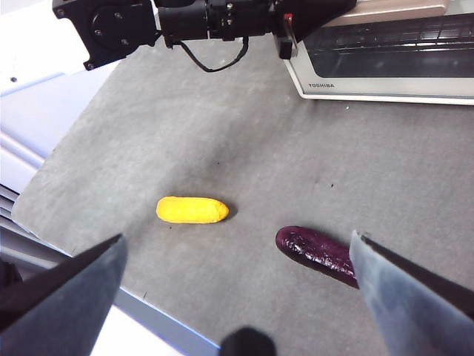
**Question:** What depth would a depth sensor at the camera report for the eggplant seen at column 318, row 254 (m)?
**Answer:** 0.397

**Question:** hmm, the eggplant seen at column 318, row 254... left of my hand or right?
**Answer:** right

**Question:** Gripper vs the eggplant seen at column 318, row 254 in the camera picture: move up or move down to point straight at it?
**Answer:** down

